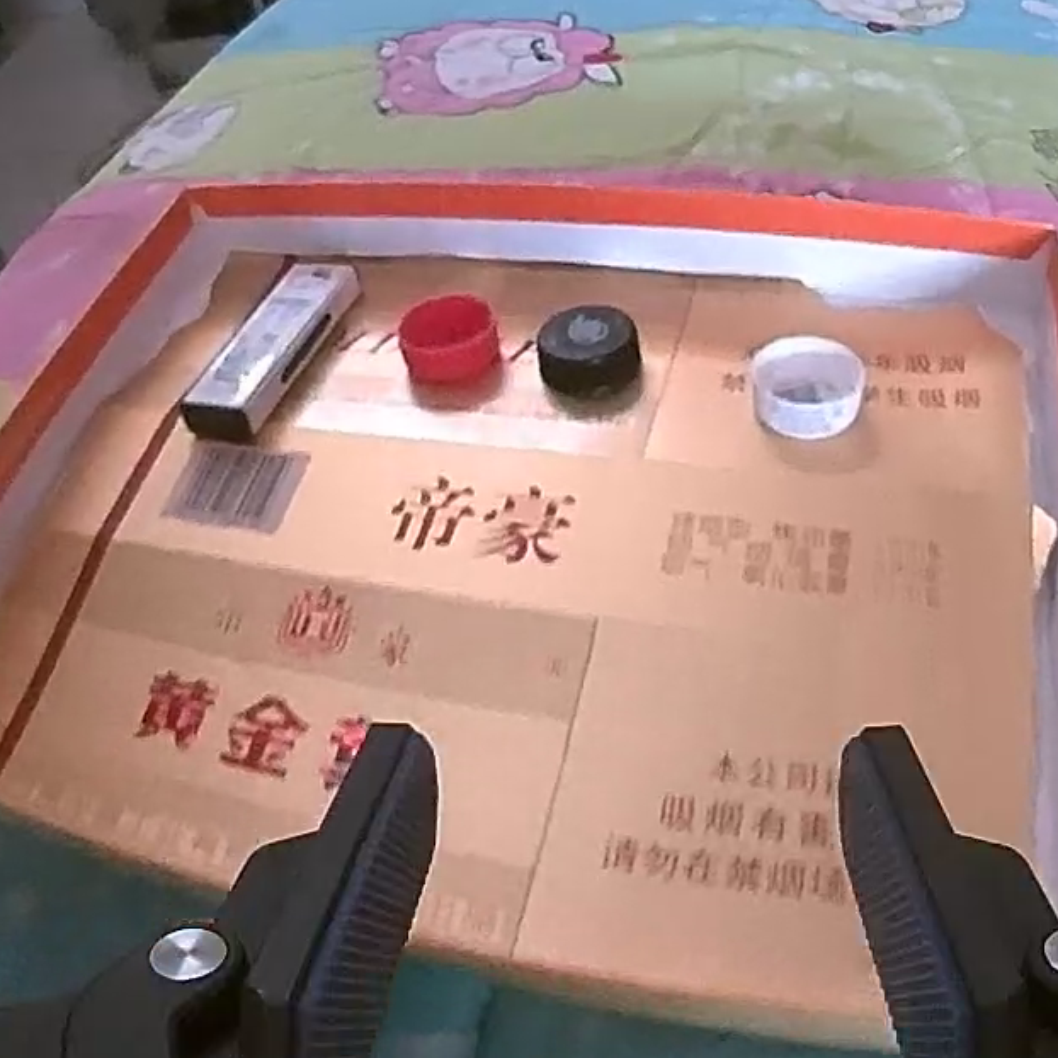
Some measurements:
If the robot picked up the white cap at 807,386, it would carry it to the black cap at 591,347 by moving it to the left in the frame.
In the photo, the white cap at 807,386 appears, relative to the red cap at 449,339, more to the right.
